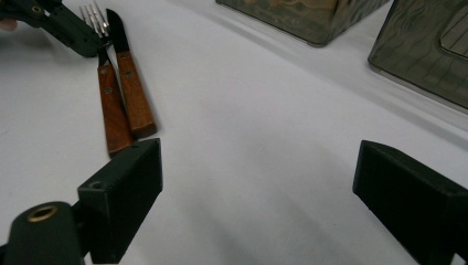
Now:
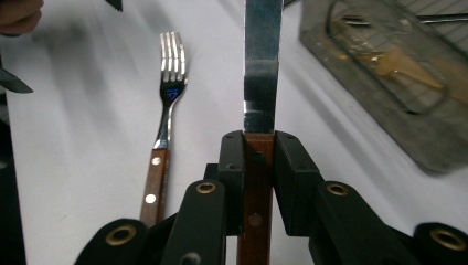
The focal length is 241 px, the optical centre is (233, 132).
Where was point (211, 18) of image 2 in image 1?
[145, 0]
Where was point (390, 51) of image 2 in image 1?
out of view
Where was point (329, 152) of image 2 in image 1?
[247, 48]
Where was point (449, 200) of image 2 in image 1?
[331, 55]
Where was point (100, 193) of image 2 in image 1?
[47, 109]
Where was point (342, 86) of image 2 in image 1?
[249, 17]
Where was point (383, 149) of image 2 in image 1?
[284, 41]
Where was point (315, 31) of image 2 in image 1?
out of view
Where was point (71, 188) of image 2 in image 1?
[12, 112]
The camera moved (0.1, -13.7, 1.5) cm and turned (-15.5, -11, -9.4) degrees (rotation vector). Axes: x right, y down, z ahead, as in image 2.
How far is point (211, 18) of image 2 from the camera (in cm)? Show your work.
Match in image 1: (145, 0)
Lens distortion: small
With the camera's turn undone = (145, 0) rotated by (15.5, 11, 9.4) degrees = (213, -105)
Shift in y = -105 - 18 = -123 px
Pixels from centre = -105 - 132 = -237 px
Depth = (focal length * move down - pixels from centre * move ahead) / shift = (241 * (-13.7) - (-237) * 1.5) / (-123) = (-3301.7 - (-355.5)) / (-123) = -2946.2 / (-123) = 24.0 cm
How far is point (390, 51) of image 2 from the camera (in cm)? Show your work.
Match in image 1: out of view, so can't triangulate
Estimated depth ≈ 17.7 cm
